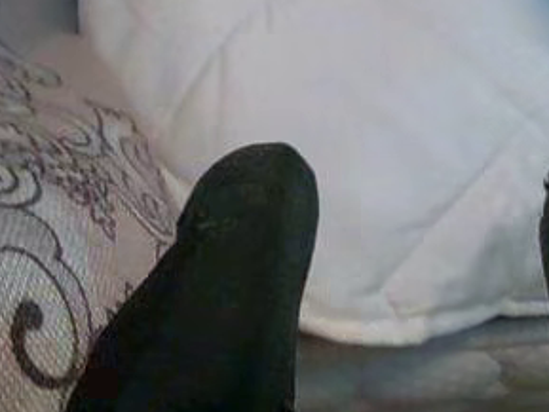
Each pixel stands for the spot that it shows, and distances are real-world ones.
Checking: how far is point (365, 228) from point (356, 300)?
2.5 centimeters

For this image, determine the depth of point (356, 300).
27.8 centimeters

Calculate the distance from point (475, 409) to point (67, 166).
27.0 centimeters

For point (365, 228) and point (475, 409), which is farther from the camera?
Point (475, 409)

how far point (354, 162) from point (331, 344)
6.5 centimeters

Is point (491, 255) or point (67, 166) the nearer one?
Point (67, 166)

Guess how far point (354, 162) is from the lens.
28.3 centimeters

